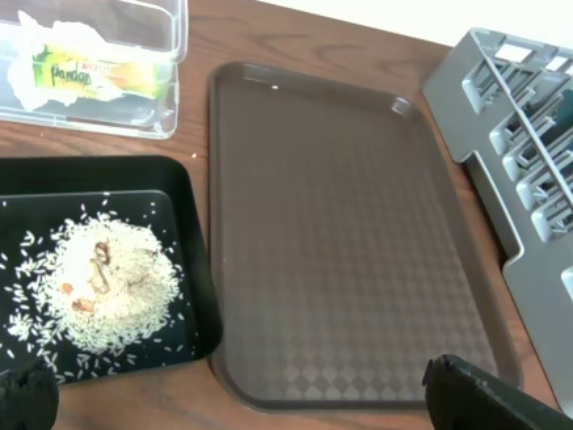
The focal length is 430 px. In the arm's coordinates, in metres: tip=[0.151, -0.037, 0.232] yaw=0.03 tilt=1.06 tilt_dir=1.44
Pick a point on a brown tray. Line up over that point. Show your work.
Brown tray: at (353, 281)
Going straight down, the gripper lands: below the image
Error right in the image ≈ 0.190 m
Error up in the image ≈ 0.166 m
Image right, in the arm's axes = (cos(yaw), sin(yaw)) = (cos(0.03), sin(0.03)) = (1.000, 0.030)
Image up, in the arm's axes = (-sin(yaw), cos(yaw)) = (-0.030, 1.000)
Move = error right · image right + error up · image up = 0.190 · (1.000, 0.030) + 0.166 · (-0.030, 1.000) = (0.185, 0.172) m
New position = tip + move = (0.151, -0.037) + (0.185, 0.172) = (0.336, 0.135) m
Distance to move = √(0.185² + 0.172²) = 0.253 m
Lined up already (within 0.02 m)? 0.253 ≥ 0.02, so no
